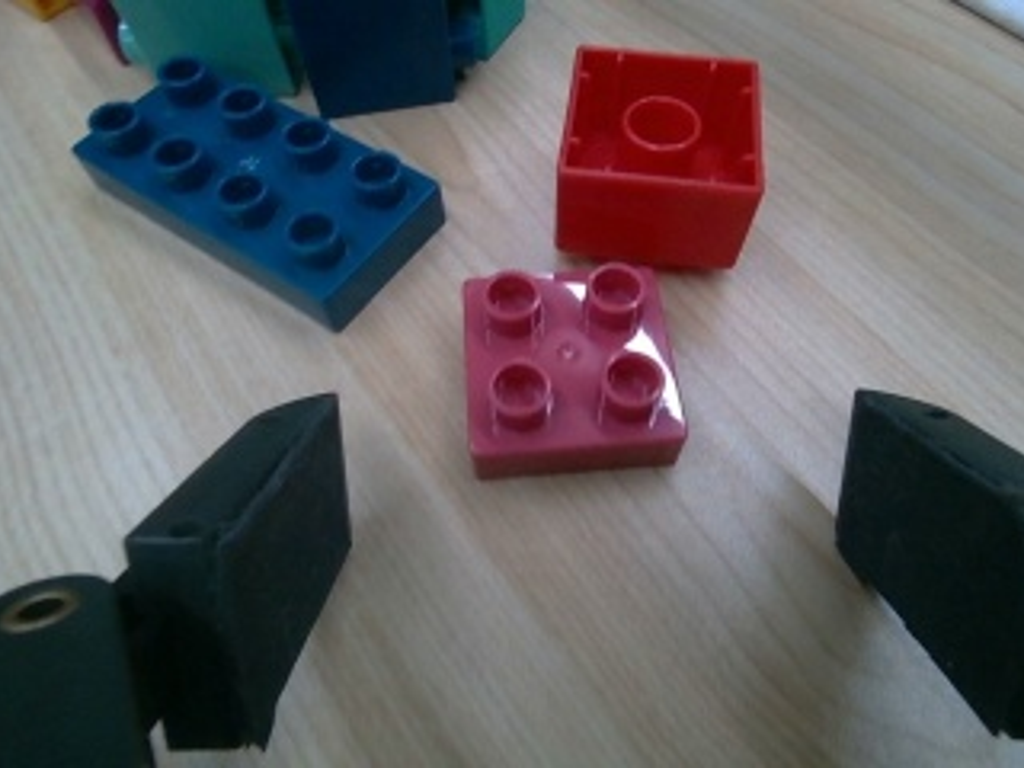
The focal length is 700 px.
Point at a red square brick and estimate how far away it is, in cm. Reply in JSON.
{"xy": [660, 152], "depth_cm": 11.2}
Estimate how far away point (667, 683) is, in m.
0.09
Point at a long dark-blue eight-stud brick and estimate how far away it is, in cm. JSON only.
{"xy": [260, 184], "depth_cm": 12.0}
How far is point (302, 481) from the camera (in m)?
0.07
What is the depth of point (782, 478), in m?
0.11
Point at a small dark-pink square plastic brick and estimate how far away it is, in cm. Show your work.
Position in the image: (574, 372)
Edges: (565, 274), (580, 468)
Apparent size = √((580 − 565)² + (468 − 274)²) = 195 px
Actual size ≈ 3.2 cm
Distance from the camera = focal length × actual size ÷ apparent size = 700 × 3.2 ÷ 195 = 11.5 cm
